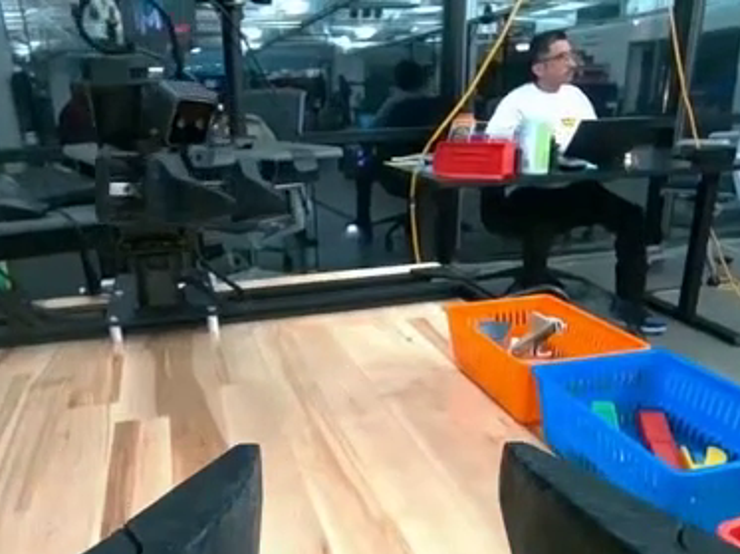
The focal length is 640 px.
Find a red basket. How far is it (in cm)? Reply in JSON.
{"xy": [473, 159], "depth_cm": 250.4}
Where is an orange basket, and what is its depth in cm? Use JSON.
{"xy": [592, 338], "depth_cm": 55.3}
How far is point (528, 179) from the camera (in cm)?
243.3
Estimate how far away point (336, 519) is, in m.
0.397
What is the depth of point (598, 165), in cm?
264.7
